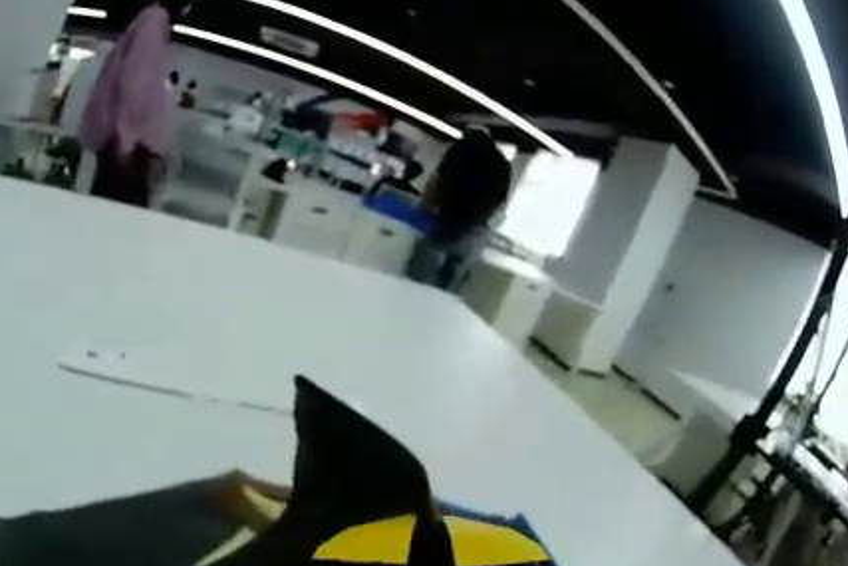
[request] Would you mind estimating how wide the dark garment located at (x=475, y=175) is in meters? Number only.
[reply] 0.40
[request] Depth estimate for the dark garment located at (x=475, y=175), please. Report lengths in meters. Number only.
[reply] 2.19
